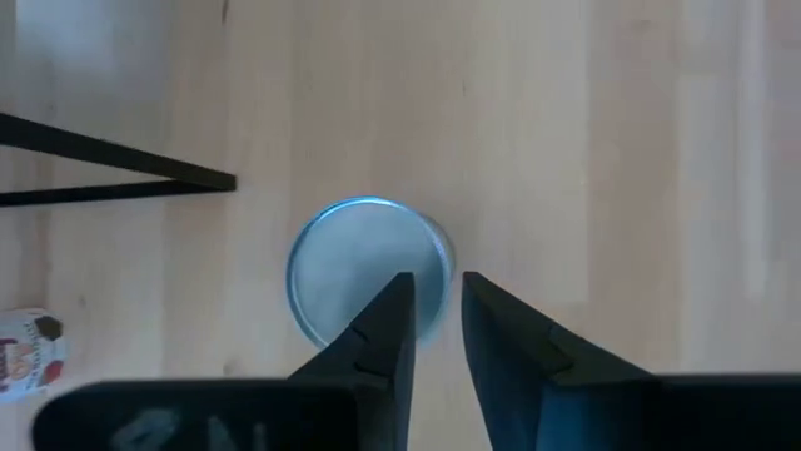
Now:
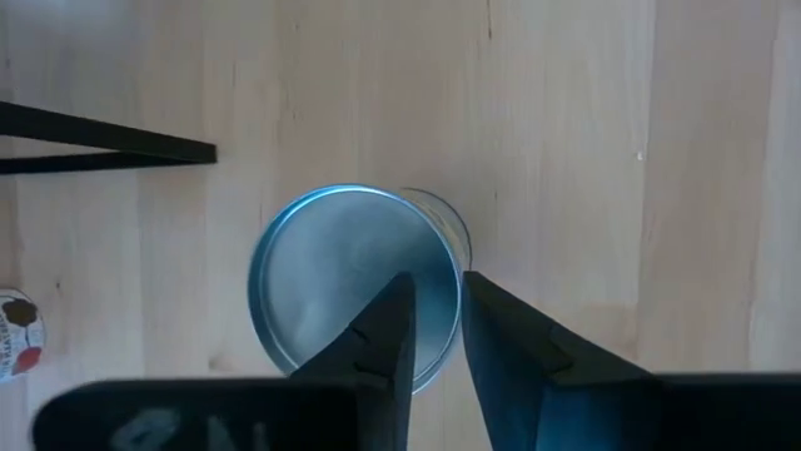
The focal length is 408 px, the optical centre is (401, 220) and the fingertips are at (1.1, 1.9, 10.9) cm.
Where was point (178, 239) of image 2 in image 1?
[199, 258]
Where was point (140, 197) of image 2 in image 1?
[167, 221]
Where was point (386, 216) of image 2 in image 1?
[394, 224]
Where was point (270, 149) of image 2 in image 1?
[284, 179]
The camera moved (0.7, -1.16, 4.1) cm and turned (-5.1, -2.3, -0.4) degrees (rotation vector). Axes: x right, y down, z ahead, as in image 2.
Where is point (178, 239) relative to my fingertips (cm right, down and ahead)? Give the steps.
Same point in image 1: (199, 258)
Lens distortion: small
With the camera's turn undone = (199, 258) rotated by (5.1, 2.3, 0.4) degrees = (220, 220)
Disparity in x = 220 - 178 = 42 px
Pixels from centre = 220 - 401 = -181 px
Depth = (focal length · move right - pixels from centre · move ahead) / disparity = (408 · 0.7 - (-181) · 4.1) / 42 = (285.6 - (-742.1)) / 42 = 1027.7 / 42 = 24.5 cm
Right of the camera ≈ -13.6 cm
Down from the camera ≈ 1.2 cm
Offset = (right, down, depth) - fingertips = (-13.6, 1.2, 24.5) - (1.1, 1.9, 10.9) = (-14.7, -0.7, 13.6) cm
Between the fingers? no
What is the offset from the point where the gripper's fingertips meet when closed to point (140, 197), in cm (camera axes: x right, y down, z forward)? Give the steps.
Same point in image 1: (167, 221)
Lens distortion: small
With the camera's turn undone = (167, 221) rotated by (5.1, 2.3, 0.4) degrees = (188, 183)
Disparity in x = 188 - 140 = 48 px
Pixels from centre = 188 - 401 = -213 px
Depth = (focal length · move right - pixels from centre · move ahead) / disparity = (408 · 0.7 - (-213) · 4.1) / 48 = (285.6 - (-873.3)) / 48 = 1158.9 / 48 = 24.1 cm
Right of the camera ≈ -15.6 cm
Down from the camera ≈ -1.4 cm
Offset = (right, down, depth) - fingertips = (-15.6, -1.4, 24.1) - (1.1, 1.9, 10.9) = (-16.7, -3.3, 13.2) cm
Between the fingers? no
